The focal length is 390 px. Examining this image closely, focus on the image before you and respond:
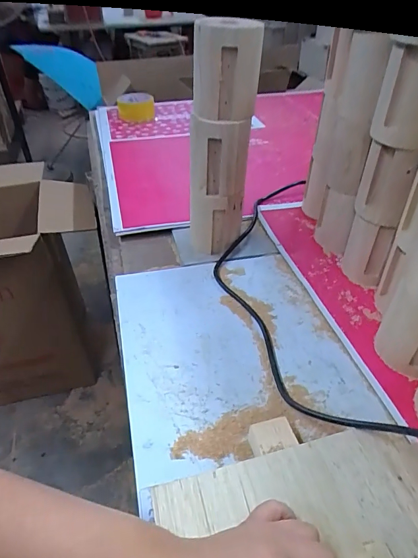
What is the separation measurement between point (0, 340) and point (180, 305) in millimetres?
698

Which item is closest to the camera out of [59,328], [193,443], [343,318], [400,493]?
[400,493]

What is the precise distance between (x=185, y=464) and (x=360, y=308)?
1.013 ft

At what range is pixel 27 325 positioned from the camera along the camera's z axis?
0.984 metres

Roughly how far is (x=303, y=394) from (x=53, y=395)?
99.4 cm

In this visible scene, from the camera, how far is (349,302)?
0.533 m

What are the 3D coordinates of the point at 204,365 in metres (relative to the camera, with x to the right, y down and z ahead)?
(-0.006, 0.098, 0.447)

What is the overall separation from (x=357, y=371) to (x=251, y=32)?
1.358ft

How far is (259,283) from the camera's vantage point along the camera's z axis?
561 millimetres

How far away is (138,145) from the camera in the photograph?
993 millimetres

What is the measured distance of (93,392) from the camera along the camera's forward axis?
121.9cm

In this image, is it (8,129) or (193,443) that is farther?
(8,129)

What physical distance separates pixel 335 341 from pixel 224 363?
0.465ft

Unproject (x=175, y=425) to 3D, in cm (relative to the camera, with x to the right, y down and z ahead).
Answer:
(-3.3, 14.5, 38.6)

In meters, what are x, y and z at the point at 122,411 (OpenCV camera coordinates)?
(-0.261, 0.400, 1.184)

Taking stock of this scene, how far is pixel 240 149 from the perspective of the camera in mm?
531

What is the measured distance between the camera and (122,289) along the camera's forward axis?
0.549 m

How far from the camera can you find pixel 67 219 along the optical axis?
1.346 meters

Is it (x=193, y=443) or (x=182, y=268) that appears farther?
(x=182, y=268)

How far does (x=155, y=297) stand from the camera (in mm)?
538

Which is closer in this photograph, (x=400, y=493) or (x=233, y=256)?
(x=400, y=493)

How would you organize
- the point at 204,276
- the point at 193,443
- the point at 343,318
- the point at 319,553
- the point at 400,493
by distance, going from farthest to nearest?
the point at 204,276 → the point at 343,318 → the point at 193,443 → the point at 400,493 → the point at 319,553

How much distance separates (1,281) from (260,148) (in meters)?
0.688
